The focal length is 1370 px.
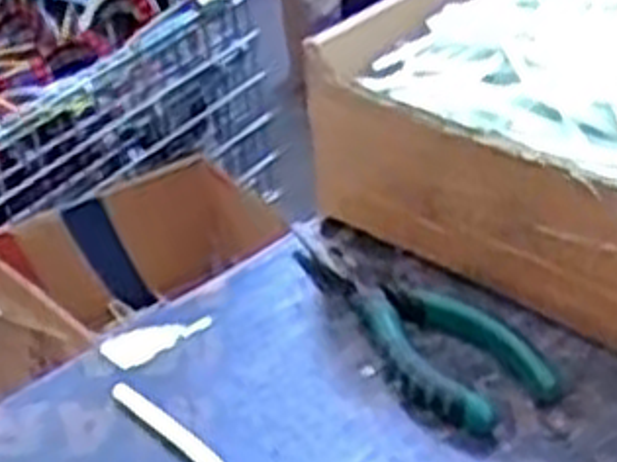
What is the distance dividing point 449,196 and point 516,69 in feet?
0.21

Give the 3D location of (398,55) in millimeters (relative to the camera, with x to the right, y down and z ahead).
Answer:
(42, -82, 638)

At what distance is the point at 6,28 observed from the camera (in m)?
1.57

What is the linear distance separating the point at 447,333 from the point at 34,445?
0.17m

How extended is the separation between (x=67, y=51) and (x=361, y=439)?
1030mm

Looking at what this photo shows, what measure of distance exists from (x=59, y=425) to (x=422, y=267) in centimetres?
17.5

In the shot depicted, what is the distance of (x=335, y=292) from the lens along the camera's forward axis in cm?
59.9

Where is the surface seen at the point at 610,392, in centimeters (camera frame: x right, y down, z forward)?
(12.1, 6.5, 54.0)

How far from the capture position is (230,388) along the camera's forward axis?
0.56 m

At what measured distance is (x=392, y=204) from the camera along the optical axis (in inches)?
24.39

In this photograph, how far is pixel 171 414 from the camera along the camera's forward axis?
54.7 cm

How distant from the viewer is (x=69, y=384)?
56.8 centimetres

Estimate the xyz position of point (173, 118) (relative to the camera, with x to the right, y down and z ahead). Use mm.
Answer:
(-135, -113, 1384)

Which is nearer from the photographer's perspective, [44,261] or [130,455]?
[130,455]

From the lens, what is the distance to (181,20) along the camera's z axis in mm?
1352

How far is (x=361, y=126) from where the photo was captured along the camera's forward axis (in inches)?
24.00

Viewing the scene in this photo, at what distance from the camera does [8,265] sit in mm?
1196

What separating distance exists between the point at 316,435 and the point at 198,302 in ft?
0.34

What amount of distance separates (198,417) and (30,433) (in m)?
0.07
